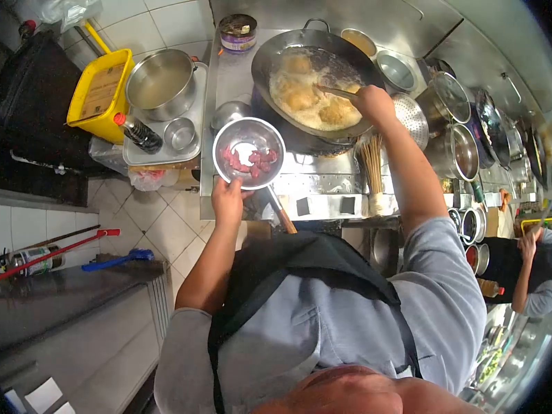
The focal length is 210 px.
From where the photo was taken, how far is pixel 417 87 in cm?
77.4

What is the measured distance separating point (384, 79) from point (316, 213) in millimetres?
719

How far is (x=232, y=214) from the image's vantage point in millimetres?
427

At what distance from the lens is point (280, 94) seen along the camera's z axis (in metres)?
0.58

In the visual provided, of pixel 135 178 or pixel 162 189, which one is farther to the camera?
pixel 162 189

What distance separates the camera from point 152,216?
4.193 feet

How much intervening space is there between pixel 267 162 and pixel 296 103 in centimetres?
22.2

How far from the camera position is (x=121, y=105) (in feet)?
2.24

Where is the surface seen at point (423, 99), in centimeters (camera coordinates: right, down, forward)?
(63.2, -43.7, 64.3)

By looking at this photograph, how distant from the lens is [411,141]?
0.32 metres

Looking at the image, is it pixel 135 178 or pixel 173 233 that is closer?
pixel 135 178

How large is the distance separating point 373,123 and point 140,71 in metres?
0.83

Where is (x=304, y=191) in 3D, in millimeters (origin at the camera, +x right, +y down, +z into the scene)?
(95, -51, 708)

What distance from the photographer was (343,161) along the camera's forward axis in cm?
73.6

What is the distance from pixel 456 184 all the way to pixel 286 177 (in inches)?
32.94

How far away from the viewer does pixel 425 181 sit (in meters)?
0.30

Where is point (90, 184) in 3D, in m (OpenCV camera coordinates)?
(-1.432, -0.153, 1.166)

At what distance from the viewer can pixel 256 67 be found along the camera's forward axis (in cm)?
54.4

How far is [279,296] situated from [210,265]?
18.6 cm

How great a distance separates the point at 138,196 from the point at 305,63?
1.32 meters
